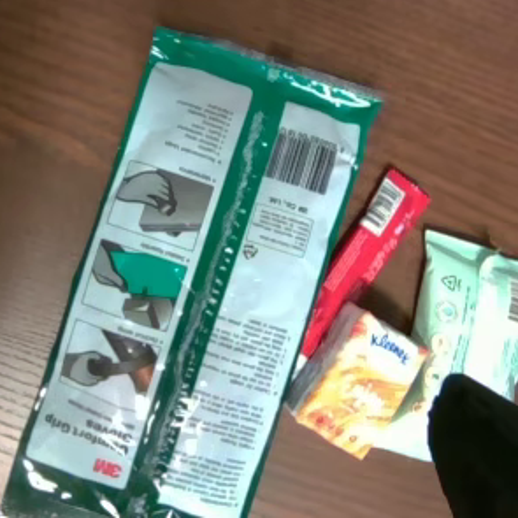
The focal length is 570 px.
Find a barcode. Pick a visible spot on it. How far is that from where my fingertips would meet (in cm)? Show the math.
Where the fingertips would meet: at (180, 404), depth ≈ 9.5 cm
Barcode: at (304, 157), depth ≈ 32.8 cm
Forward = object depth - fingertip depth = 32.8 - 9.5 = 23.3 cm
Right of the fingertips ≈ 6.9 cm
Down from the fingertips ≈ -6.0 cm
Distance = √(forward² + right² + down²) = √(23.3² + 6.9² + (-6.0)²) = 25.0 cm
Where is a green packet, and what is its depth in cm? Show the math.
Location: (241, 150)
Edge pixels: (80, 267), (300, 339)
Size in pixels = √((300 - 80)² + (339 - 267)²) = 231 px
Physical size ≈ 13.1 cm
Depth = focal length · physical size / size in pixels = 570 · 13.1 / 231 = 32.3 cm
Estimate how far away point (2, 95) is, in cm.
33.3
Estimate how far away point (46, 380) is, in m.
0.323
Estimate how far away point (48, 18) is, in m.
0.336
